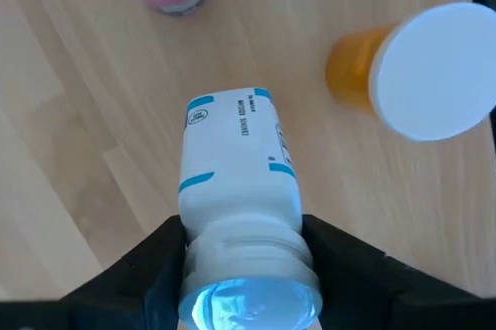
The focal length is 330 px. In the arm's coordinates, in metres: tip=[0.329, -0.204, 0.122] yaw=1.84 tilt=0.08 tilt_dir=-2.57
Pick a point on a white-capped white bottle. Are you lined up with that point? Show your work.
White-capped white bottle: pixel (251, 296)
Where the gripper would land: (239, 234)
Error right in the picture: about 0.001 m
Error up in the picture: about -0.002 m
Picture right, in the arm's axes = (cos(yaw), sin(yaw)) = (cos(1.84), sin(1.84)) = (-0.266, 0.964)
Picture up, in the arm's axes = (-sin(yaw), cos(yaw)) = (-0.964, -0.266)
Move = error right * picture right + error up * picture up = 0.001 * (-0.266, 0.964) + (-0.002) * (-0.964, -0.266) = (0.002, 0.001) m
Goal = tip + move = (0.329, -0.204) + (0.002, 0.001) = (0.331, -0.203) m
Distance to move = sqrt(0.002^2 + 0.001^2) = 0.002 m
Lined up (within 0.02 m)? 0.002 < 0.02, so yes
